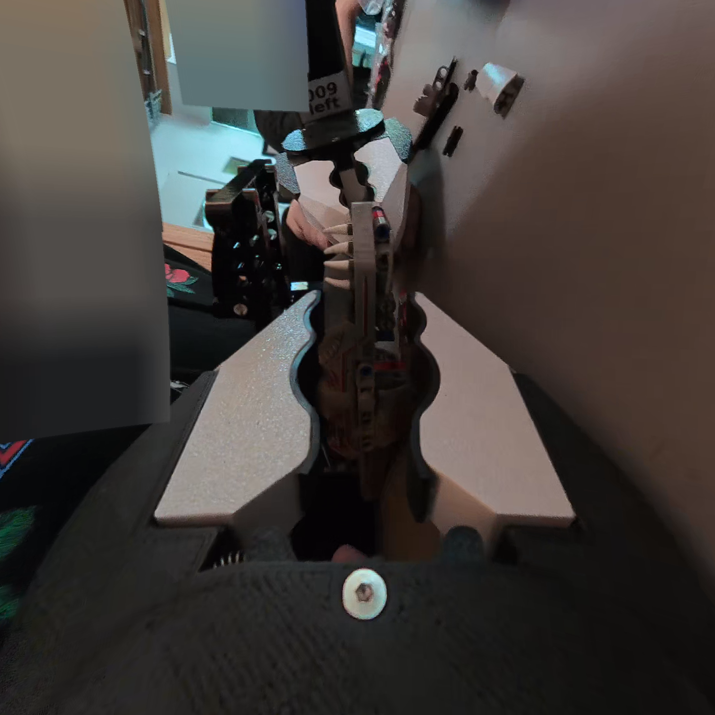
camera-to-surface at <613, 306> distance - 0.087 m
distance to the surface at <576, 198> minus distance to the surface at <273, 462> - 0.031 m
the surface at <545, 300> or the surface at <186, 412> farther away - the surface at <545, 300>
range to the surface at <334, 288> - 0.149 m
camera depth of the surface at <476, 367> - 0.095 m
